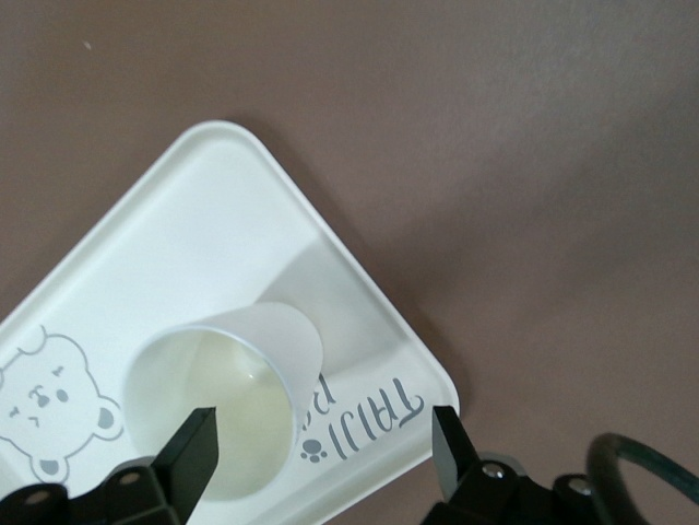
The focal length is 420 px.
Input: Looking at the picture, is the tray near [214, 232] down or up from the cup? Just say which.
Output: up
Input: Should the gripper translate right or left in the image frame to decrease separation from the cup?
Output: left
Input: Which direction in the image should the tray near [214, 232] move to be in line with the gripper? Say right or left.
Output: right
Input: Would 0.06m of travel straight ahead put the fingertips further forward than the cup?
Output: No.
